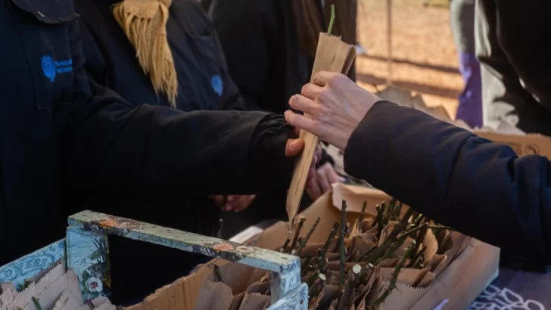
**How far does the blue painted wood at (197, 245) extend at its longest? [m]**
0.350 m

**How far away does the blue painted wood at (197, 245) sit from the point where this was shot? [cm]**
142.1 cm

